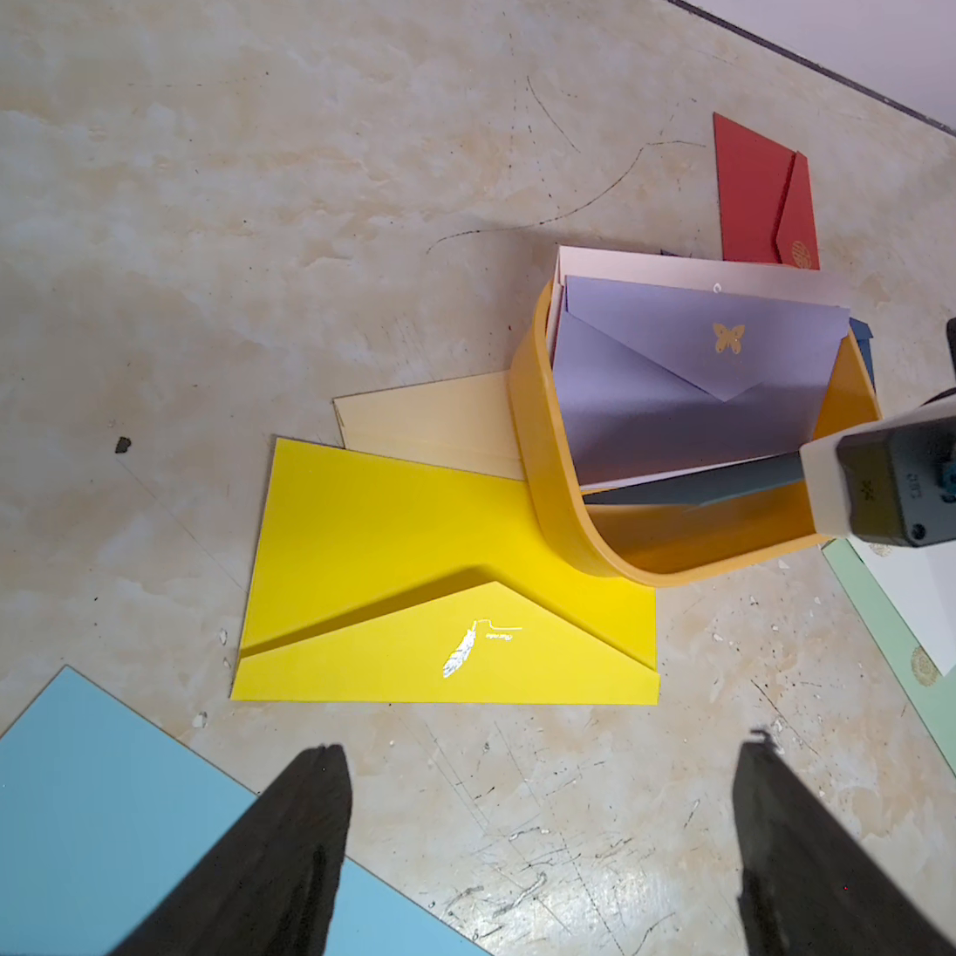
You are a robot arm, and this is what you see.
**Which edge should a side-to-side scan start from, right or left, if the lilac envelope at pixel 675,403 is meant to come after the yellow envelope at pixel 413,596?
Options: left | right**
left

**After turning the picture upside down, would the lilac envelope at pixel 675,403 end up nearer the bottom edge than the yellow envelope at pixel 413,596?
Options: no | yes**
yes

**If you walked around to the far side and faced the camera, would the lilac envelope at pixel 675,403 be on your right or left relative to the yellow envelope at pixel 413,596?
Options: left | right**
left

**If the image were displayed upside down on a monitor, which of the lilac envelope at pixel 675,403 or the yellow envelope at pixel 413,596 would a viewer see further down the screen?
Options: the lilac envelope | the yellow envelope**
the lilac envelope

